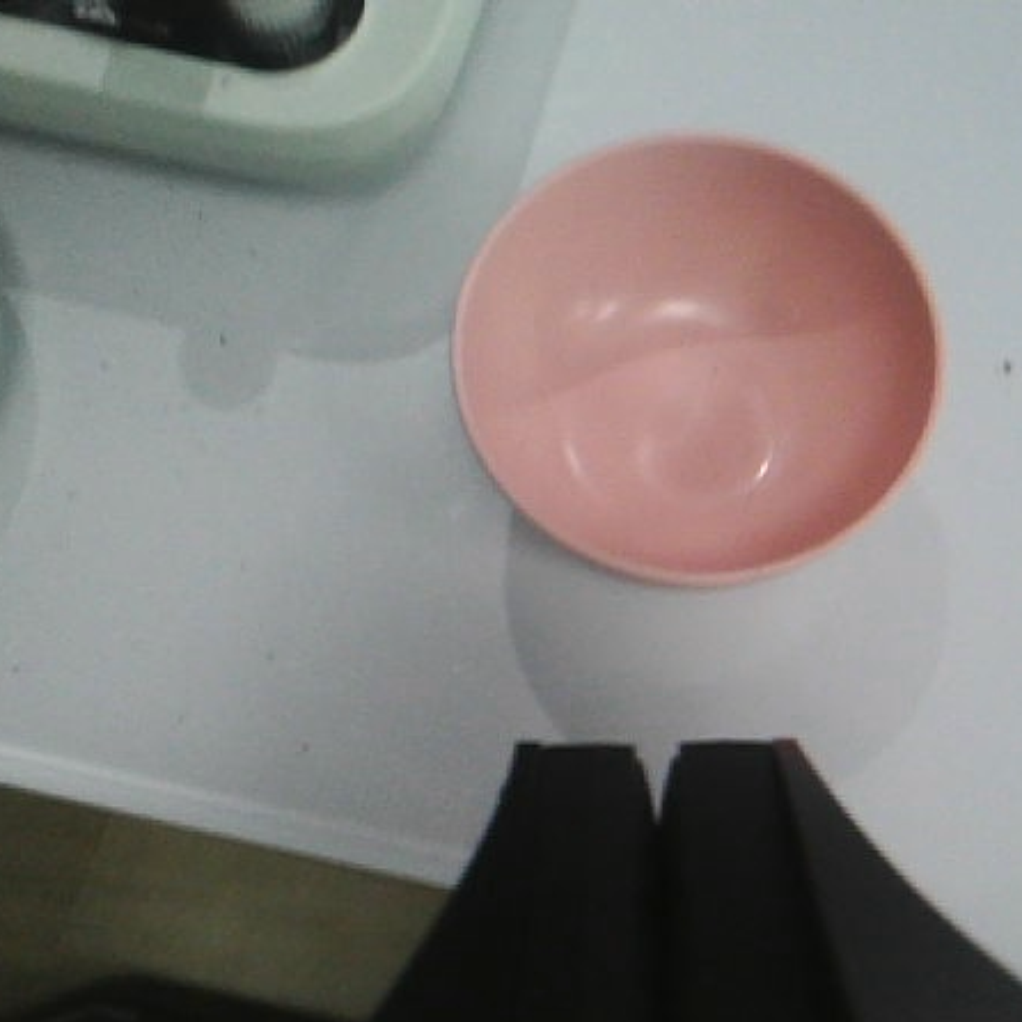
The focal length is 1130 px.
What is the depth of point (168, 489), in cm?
35.3
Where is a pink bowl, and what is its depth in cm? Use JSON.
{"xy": [697, 349], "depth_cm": 36.3}
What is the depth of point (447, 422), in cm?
36.5
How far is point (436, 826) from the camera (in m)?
0.32
